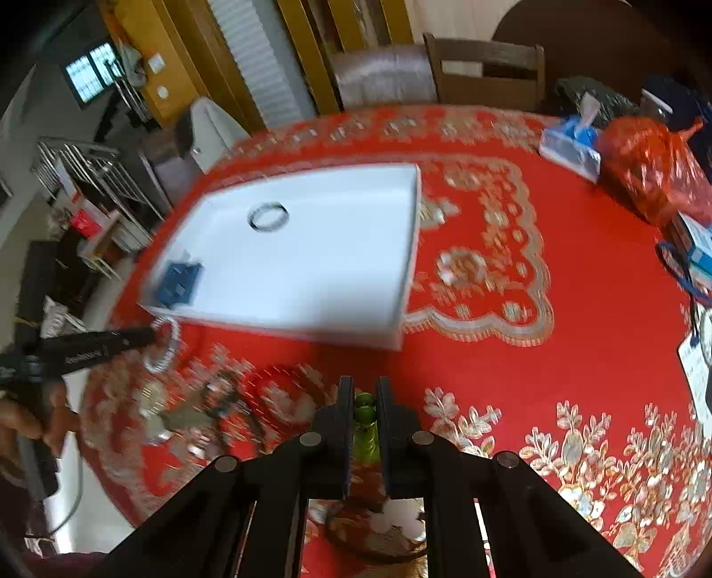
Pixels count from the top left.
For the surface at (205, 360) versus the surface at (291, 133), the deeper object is the surface at (291, 133).
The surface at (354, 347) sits 218 millimeters from the camera.
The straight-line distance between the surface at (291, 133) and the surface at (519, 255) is 549 millimeters.
